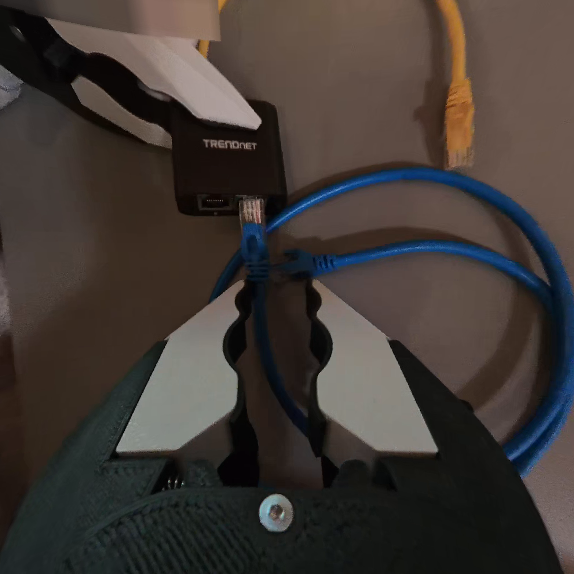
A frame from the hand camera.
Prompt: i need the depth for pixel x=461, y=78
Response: 15.1 cm

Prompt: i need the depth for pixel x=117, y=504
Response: 5.1 cm

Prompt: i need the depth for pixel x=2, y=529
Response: 15.5 cm

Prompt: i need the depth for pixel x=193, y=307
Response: 16.8 cm

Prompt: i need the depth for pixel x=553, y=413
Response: 12.0 cm

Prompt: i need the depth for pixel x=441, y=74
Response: 16.3 cm

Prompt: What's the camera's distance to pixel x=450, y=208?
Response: 15.1 cm

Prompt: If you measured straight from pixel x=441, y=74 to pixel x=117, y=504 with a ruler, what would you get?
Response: 21.6 cm

